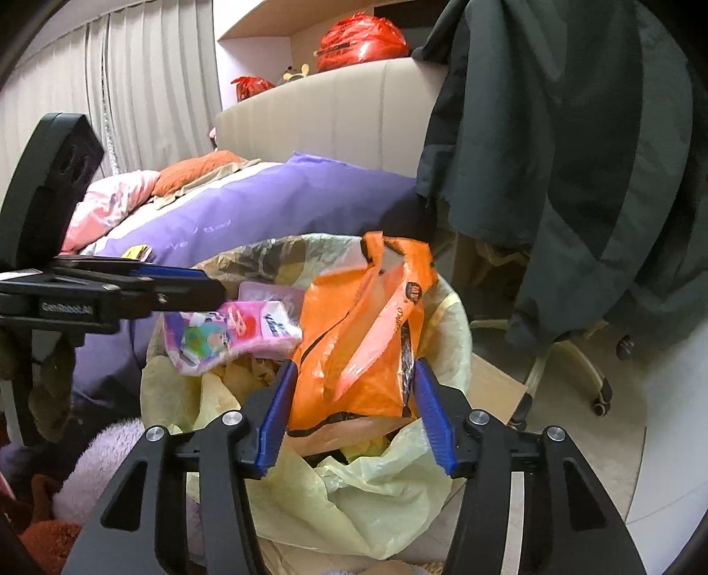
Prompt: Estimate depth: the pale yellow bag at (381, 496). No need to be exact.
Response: approximately 9 cm

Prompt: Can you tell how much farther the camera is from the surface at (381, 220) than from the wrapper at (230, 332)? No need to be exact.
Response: approximately 29 cm

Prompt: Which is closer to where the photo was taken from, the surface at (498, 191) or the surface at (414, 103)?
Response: the surface at (498, 191)

